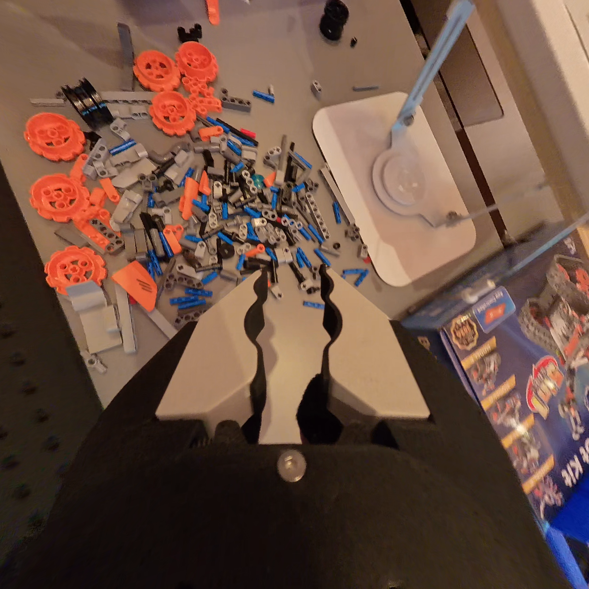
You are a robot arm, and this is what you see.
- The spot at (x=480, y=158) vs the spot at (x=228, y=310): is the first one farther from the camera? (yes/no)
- Yes.
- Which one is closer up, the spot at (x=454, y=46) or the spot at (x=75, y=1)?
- The spot at (x=75, y=1).
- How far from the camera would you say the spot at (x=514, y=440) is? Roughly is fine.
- 24 cm.
